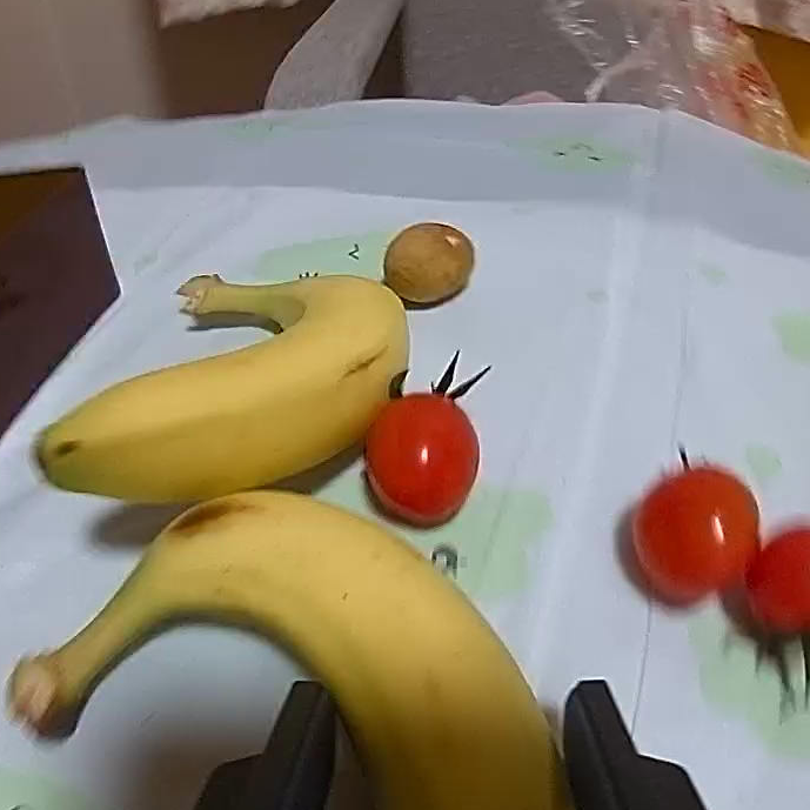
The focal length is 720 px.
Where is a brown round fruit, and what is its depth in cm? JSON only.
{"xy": [433, 256], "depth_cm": 21.7}
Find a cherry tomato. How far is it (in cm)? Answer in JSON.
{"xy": [694, 527], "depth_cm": 14.5}
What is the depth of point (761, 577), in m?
0.14
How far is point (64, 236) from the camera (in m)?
0.21
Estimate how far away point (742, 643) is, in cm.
15.0
